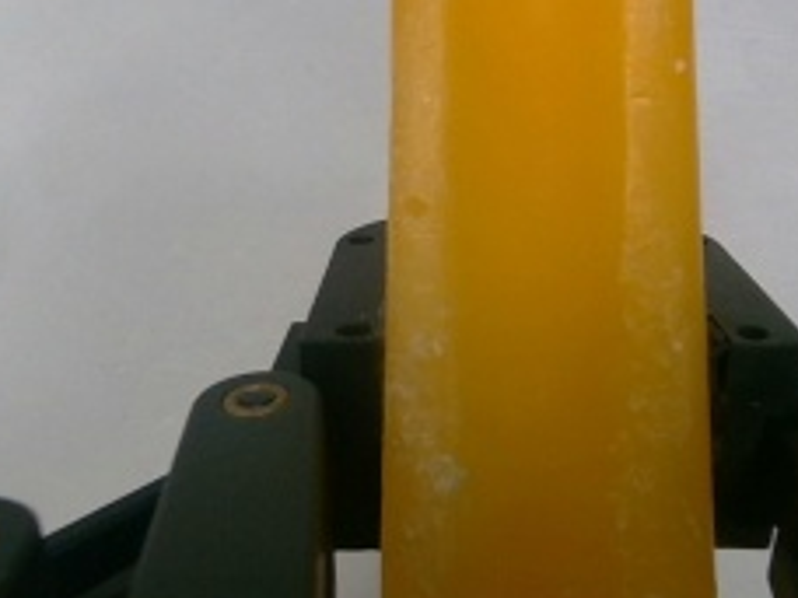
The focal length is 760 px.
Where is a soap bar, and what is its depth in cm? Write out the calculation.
Location: (547, 536)
Endpoints: (386, 300), (701, 300)
Size in pixels = 701 − 386 = 315 px
True size ≈ 3.2 cm
Distance from the camera = focal length × true size ÷ size in pixels = 760 × 3.2 ÷ 315 = 7.7 cm
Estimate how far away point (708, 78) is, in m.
0.20
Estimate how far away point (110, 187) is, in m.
0.18
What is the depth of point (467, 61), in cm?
7.8
